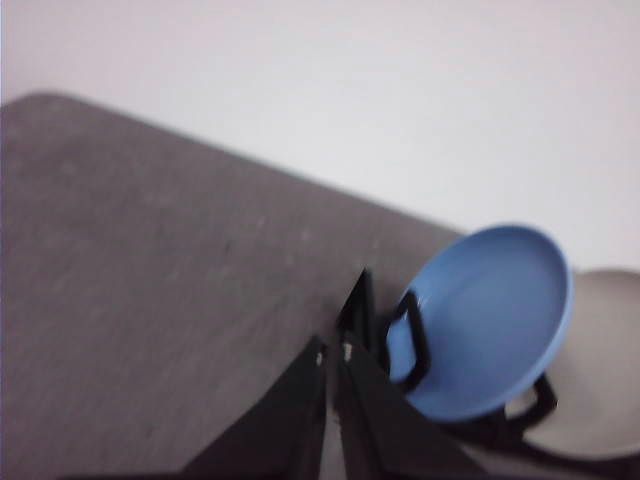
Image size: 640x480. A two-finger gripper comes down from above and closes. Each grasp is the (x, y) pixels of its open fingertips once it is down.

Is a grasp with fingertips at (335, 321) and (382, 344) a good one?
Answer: Yes

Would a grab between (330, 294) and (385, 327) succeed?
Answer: Yes

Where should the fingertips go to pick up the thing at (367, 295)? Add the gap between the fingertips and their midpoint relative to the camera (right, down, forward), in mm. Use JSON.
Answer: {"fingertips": [[335, 302], [382, 337]], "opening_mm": 57, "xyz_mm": [24, 78, 443]}

